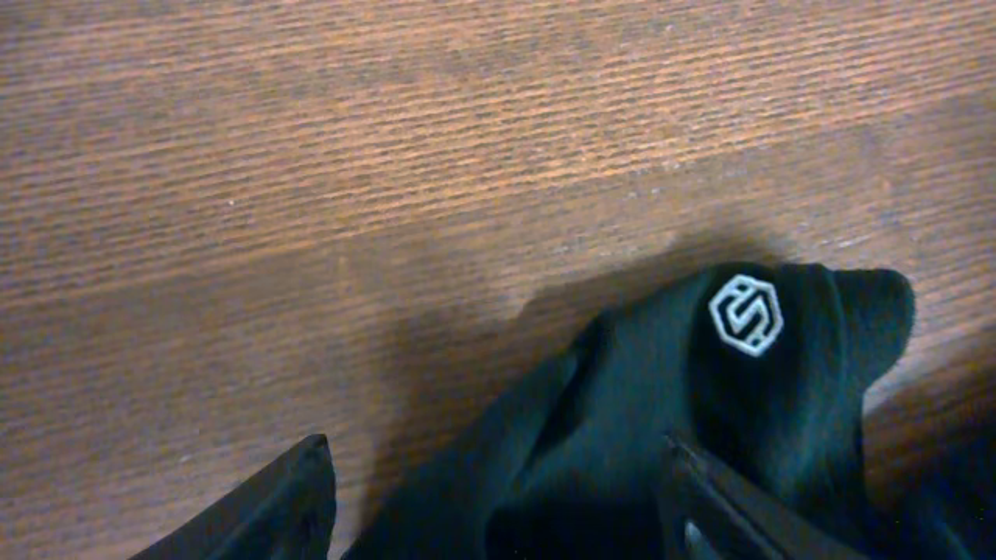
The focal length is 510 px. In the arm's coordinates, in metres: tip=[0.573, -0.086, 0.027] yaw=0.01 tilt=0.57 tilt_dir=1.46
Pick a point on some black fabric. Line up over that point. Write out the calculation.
Black fabric: at (537, 489)
Where the gripper would land: (487, 440)
Error right in the image ~ 0.013 m
Error up in the image ~ -0.013 m
Image right, in the arm's axes = (cos(yaw), sin(yaw)) = (cos(0.01), sin(0.01)) = (1.000, 0.010)
Image up, in the arm's axes = (-sin(yaw), cos(yaw)) = (-0.010, 1.000)
Move = error right * image right + error up * image up = 0.013 * (1.000, 0.010) + (-0.013) * (-0.010, 1.000) = (0.013, -0.013) m
Goal = tip + move = (0.573, -0.086) + (0.013, -0.013) = (0.586, -0.099) m
Length of the move = sqrt(0.013**2 + (-0.013)**2) = 0.018 m
Lined up before the move (within 0.02 m)? 0.018 < 0.02, so yes
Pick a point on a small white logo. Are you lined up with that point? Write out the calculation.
Small white logo: at (744, 311)
Where the gripper would land: (487, 440)
Error right in the image ~ 0.061 m
Error up in the image ~ 0.029 m
Image right, in the arm's axes = (cos(yaw), sin(yaw)) = (cos(0.01), sin(0.01)) = (1.000, 0.010)
Image up, in the arm's axes = (-sin(yaw), cos(yaw)) = (-0.010, 1.000)
Move = error right * image right + error up * image up = 0.061 * (1.000, 0.010) + 0.029 * (-0.010, 1.000) = (0.061, 0.030) m
Goal = tip + move = (0.573, -0.086) + (0.061, 0.030) = (0.634, -0.056) m
Length of the move = sqrt(0.061**2 + 0.030**2) = 0.068 m
Lined up (within 0.02 m)? 0.068 >= 0.02, so no
